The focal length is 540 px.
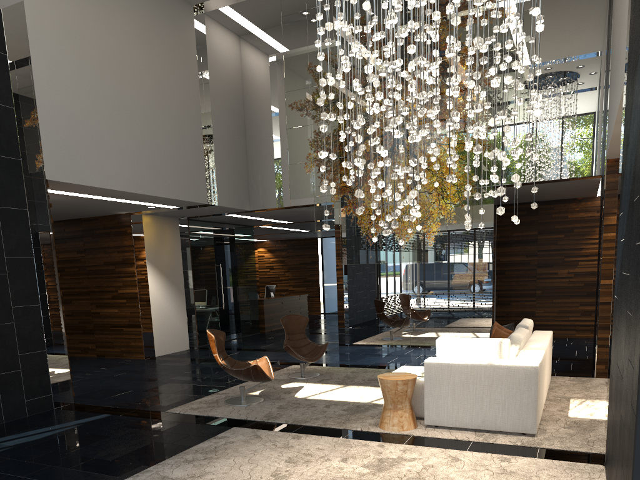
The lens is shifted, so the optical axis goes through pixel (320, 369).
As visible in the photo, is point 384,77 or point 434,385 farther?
point 384,77

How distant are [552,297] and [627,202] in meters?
8.69

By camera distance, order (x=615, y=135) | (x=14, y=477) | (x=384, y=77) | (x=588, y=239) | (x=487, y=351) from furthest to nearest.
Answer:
(x=588, y=239) → (x=384, y=77) → (x=615, y=135) → (x=487, y=351) → (x=14, y=477)

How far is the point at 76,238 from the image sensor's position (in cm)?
1085

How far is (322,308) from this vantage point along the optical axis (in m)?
20.1

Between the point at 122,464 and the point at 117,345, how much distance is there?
22.3ft

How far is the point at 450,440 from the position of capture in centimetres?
492

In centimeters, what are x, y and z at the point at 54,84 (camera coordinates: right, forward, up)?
(-326, 660, 349)

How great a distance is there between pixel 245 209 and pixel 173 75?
262 centimetres

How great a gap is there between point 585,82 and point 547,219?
11.3ft

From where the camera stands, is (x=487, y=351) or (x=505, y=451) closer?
(x=505, y=451)

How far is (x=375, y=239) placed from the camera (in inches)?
145

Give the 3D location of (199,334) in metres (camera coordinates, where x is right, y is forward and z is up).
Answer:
(-2.71, 12.16, 0.80)

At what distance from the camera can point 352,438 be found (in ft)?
16.7

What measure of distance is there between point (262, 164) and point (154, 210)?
2.24 meters

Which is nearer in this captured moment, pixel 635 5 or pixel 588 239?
pixel 635 5

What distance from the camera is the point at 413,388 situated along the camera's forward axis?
5.24 metres

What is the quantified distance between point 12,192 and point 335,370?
492 centimetres

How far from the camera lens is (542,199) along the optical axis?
35.0ft

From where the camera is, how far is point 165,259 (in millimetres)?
11059

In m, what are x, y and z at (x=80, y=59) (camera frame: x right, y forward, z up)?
(-3.08, 6.92, 3.98)

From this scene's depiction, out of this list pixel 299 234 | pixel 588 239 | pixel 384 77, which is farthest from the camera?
pixel 299 234

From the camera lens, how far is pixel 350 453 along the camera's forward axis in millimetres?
4647
